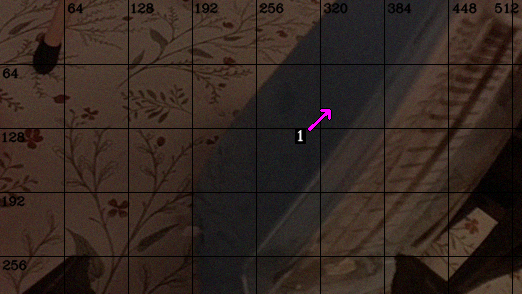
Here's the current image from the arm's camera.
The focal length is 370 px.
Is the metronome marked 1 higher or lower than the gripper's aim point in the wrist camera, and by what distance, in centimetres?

3.9cm up

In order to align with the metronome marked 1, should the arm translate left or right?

right

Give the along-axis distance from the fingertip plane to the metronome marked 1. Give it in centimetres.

2.7cm

